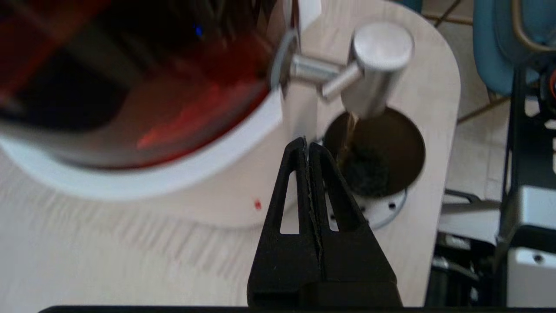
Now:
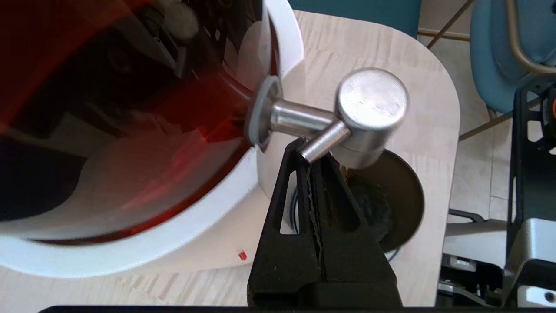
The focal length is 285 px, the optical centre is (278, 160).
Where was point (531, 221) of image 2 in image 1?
[524, 188]
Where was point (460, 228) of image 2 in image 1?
[456, 208]
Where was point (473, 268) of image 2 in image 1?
[468, 247]
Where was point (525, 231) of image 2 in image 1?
[518, 199]
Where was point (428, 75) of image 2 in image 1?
[430, 50]
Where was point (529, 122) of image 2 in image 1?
[526, 98]
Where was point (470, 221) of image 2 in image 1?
[466, 201]
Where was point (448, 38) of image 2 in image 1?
[451, 21]
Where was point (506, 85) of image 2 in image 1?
[506, 65]
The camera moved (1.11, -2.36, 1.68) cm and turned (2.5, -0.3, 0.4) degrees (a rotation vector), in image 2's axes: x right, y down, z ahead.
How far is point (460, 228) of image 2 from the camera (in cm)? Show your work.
Same point in image 1: (456, 208)
Lens distortion: small
Without the rotation = (456, 208) rotated by (-2.5, 0.3, -0.4) degrees = (460, 220)
Parallax in y = 220 - 228 = -8 px, too small to triangulate
Estimated depth ~ 79.5 cm
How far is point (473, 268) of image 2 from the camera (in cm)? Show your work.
Same point in image 1: (468, 247)
Lens distortion: small
Without the rotation = (468, 247) rotated by (-2.5, 0.3, -0.4) degrees = (474, 260)
Parallax in y = 260 - 268 = -8 px, too small to triangulate
Estimated depth ~ 78.2 cm
